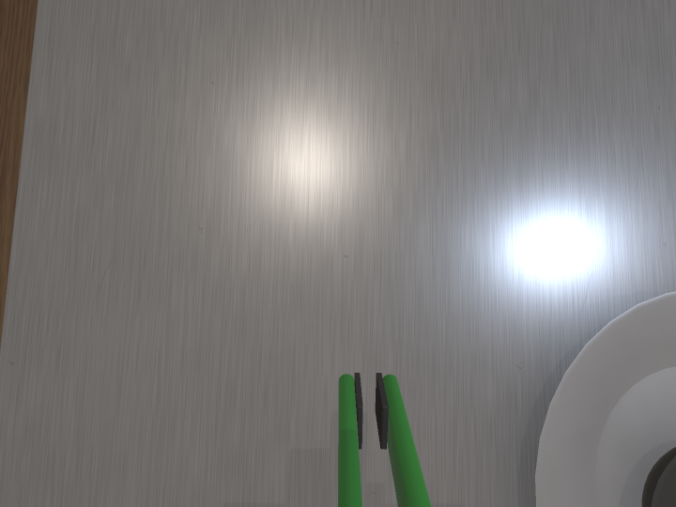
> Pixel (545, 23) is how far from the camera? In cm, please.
25.8 cm.
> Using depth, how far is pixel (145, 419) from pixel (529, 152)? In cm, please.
28.9 cm.
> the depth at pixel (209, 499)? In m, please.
0.214 m.
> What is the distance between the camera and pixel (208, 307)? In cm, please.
22.5 cm.
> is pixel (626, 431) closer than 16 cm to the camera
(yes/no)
No.
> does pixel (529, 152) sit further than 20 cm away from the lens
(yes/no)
Yes.
